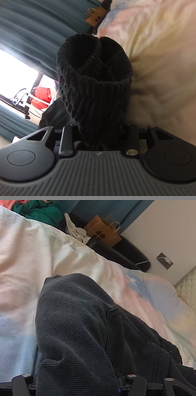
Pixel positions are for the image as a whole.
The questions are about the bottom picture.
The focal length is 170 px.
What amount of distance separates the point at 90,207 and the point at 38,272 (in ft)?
4.712

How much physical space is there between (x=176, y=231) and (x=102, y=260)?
1.139 m

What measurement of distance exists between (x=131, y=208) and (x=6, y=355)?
1.871 m

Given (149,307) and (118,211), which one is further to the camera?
(118,211)

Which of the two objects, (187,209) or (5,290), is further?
(187,209)

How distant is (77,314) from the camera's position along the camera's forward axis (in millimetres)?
135

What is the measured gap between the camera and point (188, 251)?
128.3 cm

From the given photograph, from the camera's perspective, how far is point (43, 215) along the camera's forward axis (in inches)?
35.87

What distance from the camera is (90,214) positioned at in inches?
60.41

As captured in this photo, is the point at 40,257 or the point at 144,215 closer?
the point at 40,257

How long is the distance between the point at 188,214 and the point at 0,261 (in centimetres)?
166.5

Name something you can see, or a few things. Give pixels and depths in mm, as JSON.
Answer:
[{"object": "brown paper bag", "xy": [103, 231], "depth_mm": 1444}, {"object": "dark grey ribbed garment", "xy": [77, 328], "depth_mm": 123}]

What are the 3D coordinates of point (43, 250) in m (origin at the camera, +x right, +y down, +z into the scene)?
(-0.120, -0.111, 0.370)

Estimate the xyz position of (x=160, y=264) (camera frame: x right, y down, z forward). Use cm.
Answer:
(54.9, -30.5, 144.3)

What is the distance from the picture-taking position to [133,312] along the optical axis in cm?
52.3

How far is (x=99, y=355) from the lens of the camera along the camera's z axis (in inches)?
4.51

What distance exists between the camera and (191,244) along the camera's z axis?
4.193 feet

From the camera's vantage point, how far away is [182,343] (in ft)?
2.209
